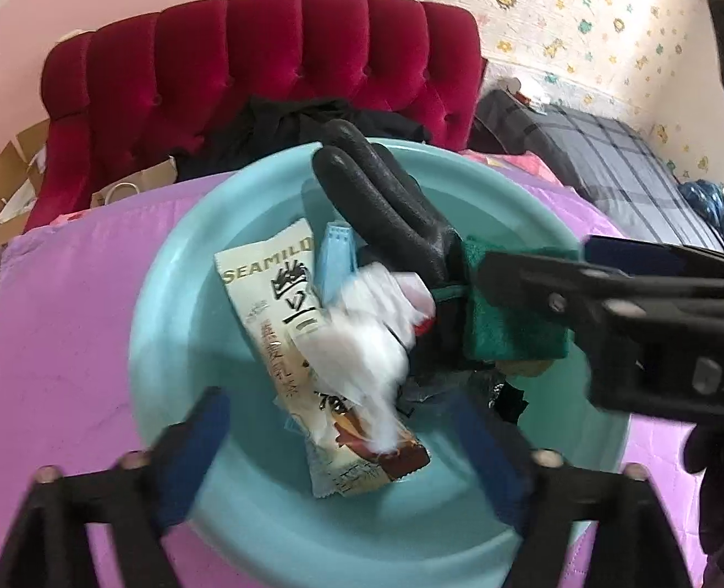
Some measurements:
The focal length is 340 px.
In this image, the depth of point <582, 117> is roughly 109 cm.
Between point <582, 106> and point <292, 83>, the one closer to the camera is point <292, 83>.
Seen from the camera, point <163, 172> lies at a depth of 65 cm.
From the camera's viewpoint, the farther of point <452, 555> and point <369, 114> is point <369, 114>.
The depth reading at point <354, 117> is 69 cm.
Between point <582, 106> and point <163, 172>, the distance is 166 cm.
